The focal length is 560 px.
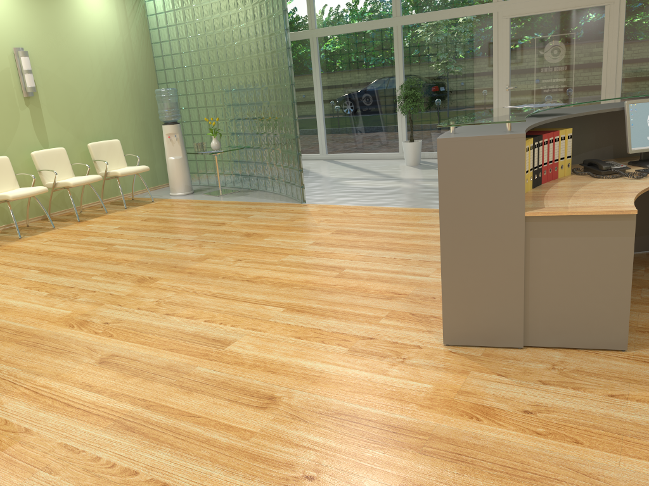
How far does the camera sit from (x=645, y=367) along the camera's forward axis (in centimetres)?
257

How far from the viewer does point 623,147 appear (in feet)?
12.6

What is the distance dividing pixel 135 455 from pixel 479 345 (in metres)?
1.71

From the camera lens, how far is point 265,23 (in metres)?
6.87

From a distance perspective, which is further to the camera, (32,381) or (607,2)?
(607,2)

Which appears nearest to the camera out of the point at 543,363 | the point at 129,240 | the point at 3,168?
the point at 543,363

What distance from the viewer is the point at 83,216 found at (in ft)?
23.9

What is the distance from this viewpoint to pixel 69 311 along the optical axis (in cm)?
392

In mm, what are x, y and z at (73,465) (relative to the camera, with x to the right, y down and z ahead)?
(-993, 883, 2228)

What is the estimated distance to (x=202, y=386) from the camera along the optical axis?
8.99ft

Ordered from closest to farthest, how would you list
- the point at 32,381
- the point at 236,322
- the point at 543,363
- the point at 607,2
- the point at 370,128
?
the point at 543,363 < the point at 32,381 < the point at 236,322 < the point at 607,2 < the point at 370,128

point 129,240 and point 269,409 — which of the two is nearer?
point 269,409

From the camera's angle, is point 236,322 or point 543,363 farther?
point 236,322

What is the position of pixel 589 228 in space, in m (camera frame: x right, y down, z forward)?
(1.22, -0.07, 2.60)

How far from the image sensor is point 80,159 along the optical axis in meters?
7.72

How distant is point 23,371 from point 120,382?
2.13 feet

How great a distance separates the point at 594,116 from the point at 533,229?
1.54 metres

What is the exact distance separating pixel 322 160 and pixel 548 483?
357 inches

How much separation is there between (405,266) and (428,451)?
7.21ft

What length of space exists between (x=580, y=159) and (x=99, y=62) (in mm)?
6661

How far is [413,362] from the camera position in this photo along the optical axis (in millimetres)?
2798

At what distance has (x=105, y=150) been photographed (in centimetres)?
779

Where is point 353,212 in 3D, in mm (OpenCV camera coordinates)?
(314, -328, 6116)
